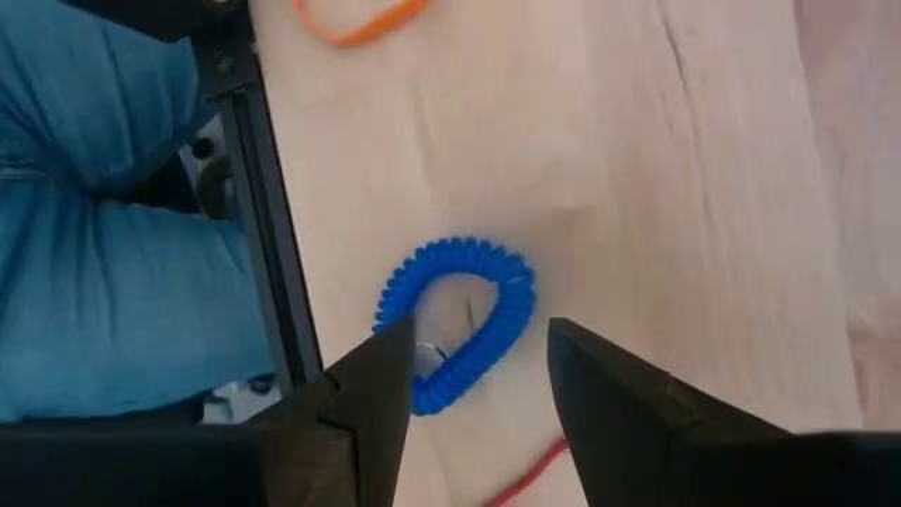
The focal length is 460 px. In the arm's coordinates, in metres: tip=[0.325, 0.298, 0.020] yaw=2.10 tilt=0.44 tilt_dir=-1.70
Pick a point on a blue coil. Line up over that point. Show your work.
Blue coil: at (470, 255)
Going straight down, the gripper lands at: (510, 316)
Offset right in the image ≈ -0.011 m
Offset up in the image ≈ 0.016 m
Image right, in the arm's axes = (cos(yaw), sin(yaw)) = (cos(2.10), sin(2.10)) = (-0.505, 0.863)
Image up, in the arm's axes = (-sin(yaw), cos(yaw)) = (-0.863, -0.505)
Move = offset right * image right + offset up * image up = -0.011 * (-0.505, 0.863) + 0.016 * (-0.863, -0.505) = (-0.008, -0.018) m
Goal = tip + move = (0.325, 0.298) + (-0.008, -0.018) = (0.317, 0.280) m
Length of the move = sqrt((-0.008)^2 + (-0.018)^2) = 0.01970 m
Lined up already (within 0.02 m)? 0.01970 < 0.02, so yes
